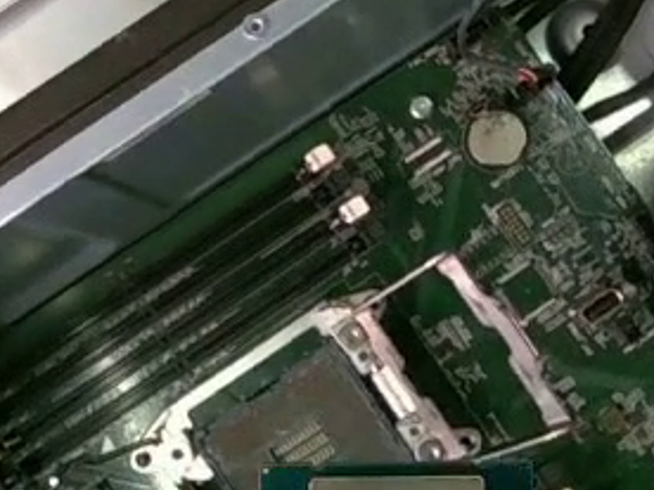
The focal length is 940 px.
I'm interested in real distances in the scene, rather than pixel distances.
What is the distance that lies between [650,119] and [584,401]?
10.4 cm

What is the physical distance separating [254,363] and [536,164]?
118 mm

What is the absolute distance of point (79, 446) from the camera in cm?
32.5

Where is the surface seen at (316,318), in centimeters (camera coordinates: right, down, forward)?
(-0.4, 2.5, 32.2)

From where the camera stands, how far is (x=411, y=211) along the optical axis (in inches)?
12.75

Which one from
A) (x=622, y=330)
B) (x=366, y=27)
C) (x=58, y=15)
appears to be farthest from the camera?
(x=58, y=15)

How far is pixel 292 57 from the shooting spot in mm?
243

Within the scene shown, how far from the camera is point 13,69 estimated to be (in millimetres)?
355

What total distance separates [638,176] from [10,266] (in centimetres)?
21.5

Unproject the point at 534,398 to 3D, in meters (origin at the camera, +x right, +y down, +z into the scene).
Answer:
(0.069, 0.051, 0.316)

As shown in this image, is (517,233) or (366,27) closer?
(366,27)

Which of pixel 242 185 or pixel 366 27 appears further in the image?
pixel 242 185

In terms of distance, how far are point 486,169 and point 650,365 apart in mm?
86

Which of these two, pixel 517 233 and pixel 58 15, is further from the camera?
pixel 58 15

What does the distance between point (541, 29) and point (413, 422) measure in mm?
149

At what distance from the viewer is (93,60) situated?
178mm

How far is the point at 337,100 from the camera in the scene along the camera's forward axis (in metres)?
0.322

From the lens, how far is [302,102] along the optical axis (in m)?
0.299

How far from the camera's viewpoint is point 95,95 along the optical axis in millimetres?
177

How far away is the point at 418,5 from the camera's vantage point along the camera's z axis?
0.272 m

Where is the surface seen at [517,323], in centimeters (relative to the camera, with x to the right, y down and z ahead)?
(6.5, 2.6, 32.1)

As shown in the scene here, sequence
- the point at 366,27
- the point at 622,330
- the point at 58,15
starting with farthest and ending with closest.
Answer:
the point at 58,15 → the point at 622,330 → the point at 366,27

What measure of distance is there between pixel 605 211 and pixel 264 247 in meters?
0.118
